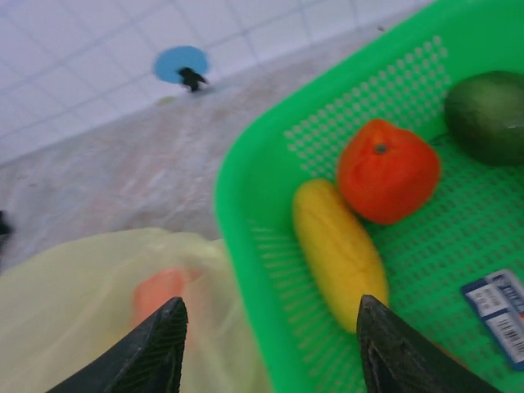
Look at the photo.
<question>Tell me the x, y, z offset in millimetres from the gripper's fingertips to the barcoded label, along camera axes x right, y up, z forward.</question>
<answer>[149, -42, 109]</answer>
